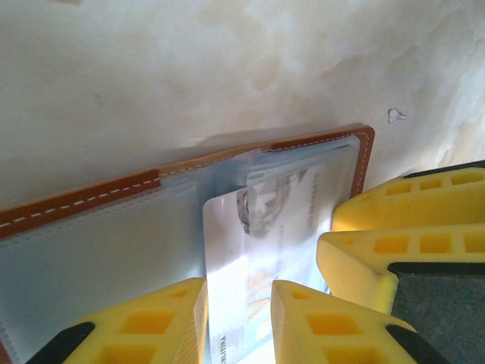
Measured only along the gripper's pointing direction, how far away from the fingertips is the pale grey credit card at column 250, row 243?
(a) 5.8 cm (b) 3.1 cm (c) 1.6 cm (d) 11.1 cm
(c)
